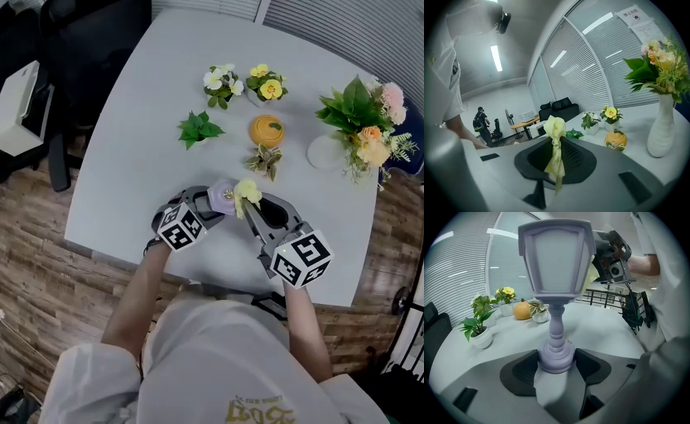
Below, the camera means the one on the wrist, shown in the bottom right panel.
distance from camera to the surface at (590, 303)? No need to be exact. 209 centimeters
If I'm looking through this camera, how far away is the orange pumpkin-shaped jar at (522, 310)? No need to be exact. 24 centimeters
I'd like to know the distance between the surface at (515, 295) and the surface at (590, 303). No need to be exact. 235 centimeters
nearer the camera? the pale lavender lamp at (556, 262) or the surface at (515, 295) the pale lavender lamp at (556, 262)
